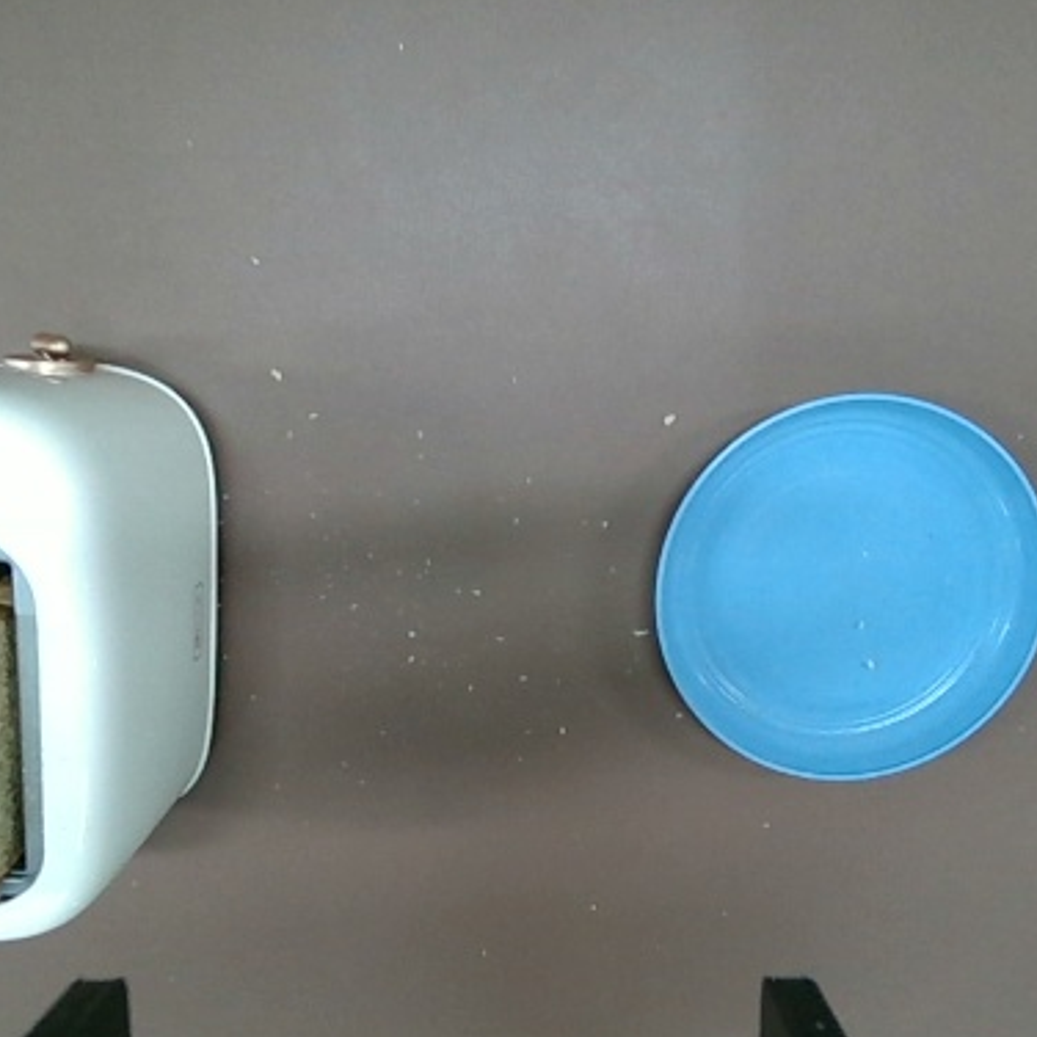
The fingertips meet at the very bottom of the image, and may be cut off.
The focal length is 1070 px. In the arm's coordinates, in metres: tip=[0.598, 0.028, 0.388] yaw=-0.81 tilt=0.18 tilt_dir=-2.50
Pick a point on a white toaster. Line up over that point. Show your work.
White toaster: pixel (92, 616)
Going straight down, the gripper lands at: (511, 512)
Error right in the image ≈ -0.155 m
Error up in the image ≈ -0.007 m
Image right, in the arm's axes = (cos(yaw), sin(yaw)) = (cos(-0.81), sin(-0.81)) = (0.689, -0.724)
Image up, in the arm's axes = (-sin(yaw), cos(yaw)) = (0.724, 0.689)
Move = error right * image right + error up * image up = -0.155 * (0.689, -0.724) + (-0.007) * (0.724, 0.689) = (-0.112, 0.107) m
Goal = tip + move = (0.598, 0.028) + (-0.112, 0.107) = (0.486, 0.135) m
Length of the move = sqrt((-0.112)^2 + 0.107^2) = 0.155 m
Lined up to begin with (within 0.02 m)? 0.155 >= 0.02, so no
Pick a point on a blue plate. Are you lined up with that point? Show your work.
Blue plate: pixel (856, 588)
Going straight down, the gripper lands at: (511, 512)
Error right in the image ≈ 0.176 m
Error up in the image ≈ -0.041 m
Image right, in the arm's axes = (cos(yaw), sin(yaw)) = (cos(-0.81), sin(-0.81)) = (0.689, -0.724)
Image up, in the arm's axes = (-sin(yaw), cos(yaw)) = (0.724, 0.689)
Move = error right * image right + error up * image up = 0.176 * (0.689, -0.724) + (-0.041) * (0.724, 0.689) = (0.092, -0.156) m
Goal = tip + move = (0.598, 0.028) + (0.092, -0.156) = (0.690, -0.128) m
Length of the move = sqrt(0.092^2 + (-0.156)^2) = 0.181 m
Lined up (within 0.02 m)? 0.181 >= 0.02, so no
